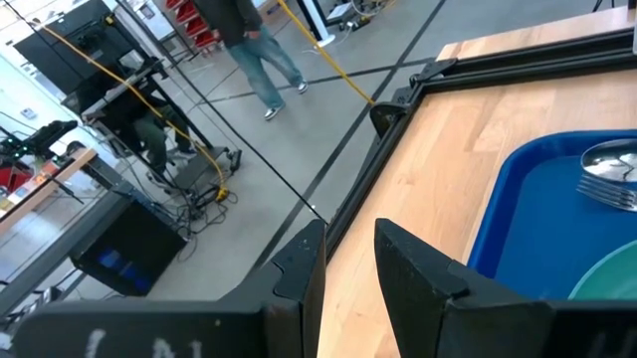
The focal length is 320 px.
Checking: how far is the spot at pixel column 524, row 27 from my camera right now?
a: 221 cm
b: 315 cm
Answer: a
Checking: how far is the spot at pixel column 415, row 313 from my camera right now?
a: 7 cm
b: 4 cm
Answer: a
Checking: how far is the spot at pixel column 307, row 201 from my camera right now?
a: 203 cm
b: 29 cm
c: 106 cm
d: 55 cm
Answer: a
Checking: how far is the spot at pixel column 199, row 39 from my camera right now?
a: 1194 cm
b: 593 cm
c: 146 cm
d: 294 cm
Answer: b
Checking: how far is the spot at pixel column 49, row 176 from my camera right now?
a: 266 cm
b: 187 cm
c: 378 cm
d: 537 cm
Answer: b
